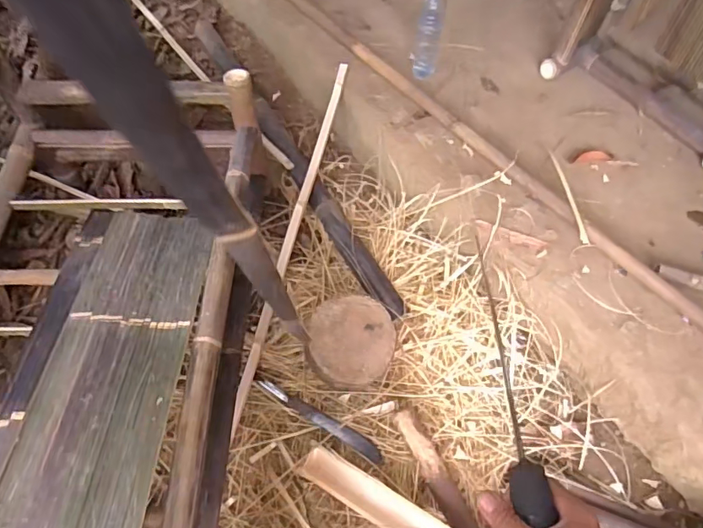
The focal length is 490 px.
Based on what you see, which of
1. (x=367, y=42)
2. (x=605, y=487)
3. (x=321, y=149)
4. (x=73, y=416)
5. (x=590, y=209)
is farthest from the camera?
(x=367, y=42)

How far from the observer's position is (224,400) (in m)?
1.231

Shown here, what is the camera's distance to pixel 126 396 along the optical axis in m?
0.996

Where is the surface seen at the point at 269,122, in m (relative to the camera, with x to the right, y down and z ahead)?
(-0.290, -0.495, 1.796)

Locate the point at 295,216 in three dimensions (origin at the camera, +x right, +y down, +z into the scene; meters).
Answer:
(-0.179, -0.149, 1.612)

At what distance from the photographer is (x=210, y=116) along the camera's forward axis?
6.541ft

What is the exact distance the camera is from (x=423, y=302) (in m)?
1.535

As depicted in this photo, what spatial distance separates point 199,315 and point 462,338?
2.461 feet

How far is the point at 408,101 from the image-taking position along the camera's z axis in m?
1.730

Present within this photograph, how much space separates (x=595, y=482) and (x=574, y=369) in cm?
30.2

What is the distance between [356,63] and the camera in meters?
1.814

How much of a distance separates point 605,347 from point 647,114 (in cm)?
90.9

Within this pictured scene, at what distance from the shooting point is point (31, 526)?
0.841m

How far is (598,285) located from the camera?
1402mm

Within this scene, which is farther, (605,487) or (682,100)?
(682,100)

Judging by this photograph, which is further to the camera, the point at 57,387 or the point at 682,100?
the point at 682,100

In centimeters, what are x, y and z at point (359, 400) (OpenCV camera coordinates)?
(2.5, 39.9, 142.1)

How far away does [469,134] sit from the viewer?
1.671m

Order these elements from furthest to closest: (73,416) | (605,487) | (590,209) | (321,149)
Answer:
(321,149) → (590,209) → (605,487) → (73,416)

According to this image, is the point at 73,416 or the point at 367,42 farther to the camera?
the point at 367,42

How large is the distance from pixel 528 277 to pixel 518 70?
0.851 meters

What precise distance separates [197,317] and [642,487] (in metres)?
1.229

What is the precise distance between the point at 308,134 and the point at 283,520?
1362mm
